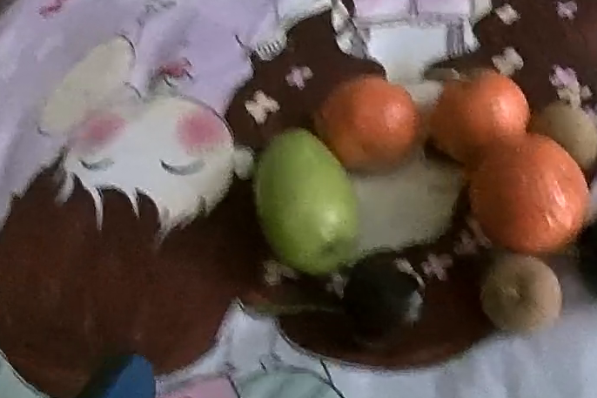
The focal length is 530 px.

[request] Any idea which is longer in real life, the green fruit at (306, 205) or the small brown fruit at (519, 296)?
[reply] the green fruit
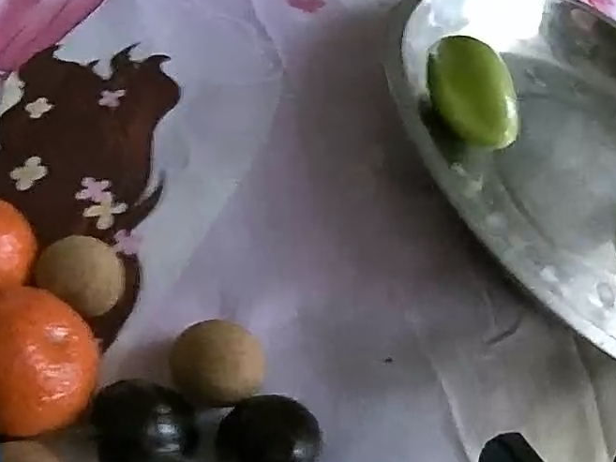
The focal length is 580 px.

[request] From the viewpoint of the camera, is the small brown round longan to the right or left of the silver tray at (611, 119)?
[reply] left
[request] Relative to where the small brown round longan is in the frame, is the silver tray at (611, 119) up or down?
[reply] up
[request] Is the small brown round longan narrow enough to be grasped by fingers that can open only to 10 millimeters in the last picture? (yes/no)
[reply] no
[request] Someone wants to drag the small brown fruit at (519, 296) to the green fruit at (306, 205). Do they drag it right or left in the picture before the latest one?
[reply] left
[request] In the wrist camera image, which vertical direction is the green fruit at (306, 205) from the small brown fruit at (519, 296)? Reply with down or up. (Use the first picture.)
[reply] up
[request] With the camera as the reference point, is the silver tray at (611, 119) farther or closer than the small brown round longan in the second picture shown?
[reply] farther
